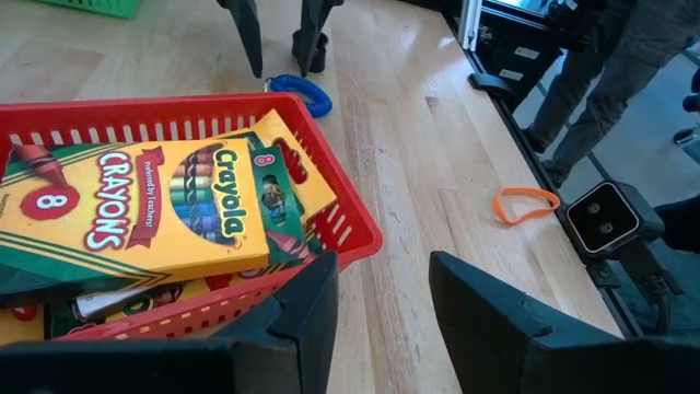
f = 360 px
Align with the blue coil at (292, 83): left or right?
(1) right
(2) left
(2) left
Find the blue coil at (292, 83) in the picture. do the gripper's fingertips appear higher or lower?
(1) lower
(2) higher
(1) lower
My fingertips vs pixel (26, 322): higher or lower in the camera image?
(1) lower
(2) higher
(2) higher
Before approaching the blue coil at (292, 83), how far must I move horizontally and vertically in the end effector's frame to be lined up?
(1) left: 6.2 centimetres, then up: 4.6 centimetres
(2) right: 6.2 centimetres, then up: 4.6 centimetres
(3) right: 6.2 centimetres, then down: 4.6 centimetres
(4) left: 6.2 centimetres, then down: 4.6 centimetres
(1) left: 6.2 centimetres, then up: 4.6 centimetres
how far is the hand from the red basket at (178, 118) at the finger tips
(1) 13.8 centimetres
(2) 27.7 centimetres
(1) 13.8 centimetres
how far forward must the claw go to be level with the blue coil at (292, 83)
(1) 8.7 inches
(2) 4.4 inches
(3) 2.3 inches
(1) 8.7 inches
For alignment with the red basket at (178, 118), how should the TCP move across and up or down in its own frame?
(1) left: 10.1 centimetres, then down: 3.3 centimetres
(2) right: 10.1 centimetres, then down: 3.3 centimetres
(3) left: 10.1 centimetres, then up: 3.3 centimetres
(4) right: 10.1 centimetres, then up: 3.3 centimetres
(3) left: 10.1 centimetres, then up: 3.3 centimetres
